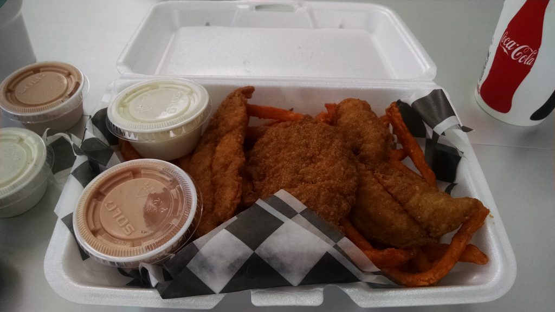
depth offset the spot at [435, 111] relative to the black and white checkered paper at [255, 229]: 7.3 cm.
direct distance the spot at [435, 111]–the black and white checkered paper at [255, 229]: 15.2 cm.
sensor-to-plastic sauce cup at [136, 214] distance: 22.7 cm.
the orange french fry at [446, 257] distance to camera: 23.0 cm.
the spot at [28, 260] depth from viewpoint: 25.9 cm.
range to the spot at [349, 175]: 24.2 cm.
point-to-point distance the orange french fry at [446, 257]–the plastic sauce cup at [136, 214]: 16.2 cm.
